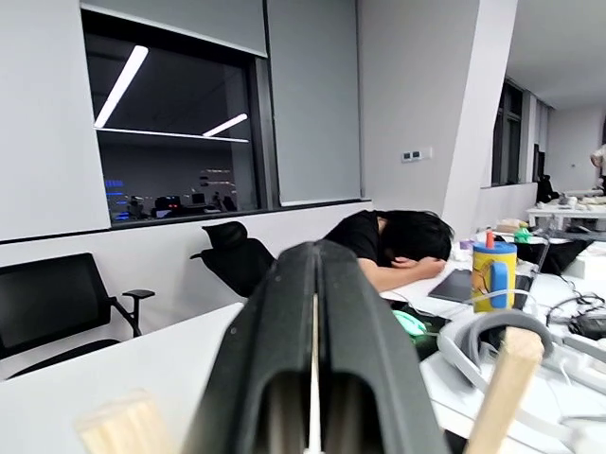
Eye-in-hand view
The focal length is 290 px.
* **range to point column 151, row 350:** 0.667 m.
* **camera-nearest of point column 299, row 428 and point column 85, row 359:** Point column 299, row 428.
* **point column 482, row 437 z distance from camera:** 0.198 m.
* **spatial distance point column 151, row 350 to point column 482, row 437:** 0.684 m.
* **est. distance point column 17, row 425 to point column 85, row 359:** 0.197 m.
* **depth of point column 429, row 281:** 1.054 m.
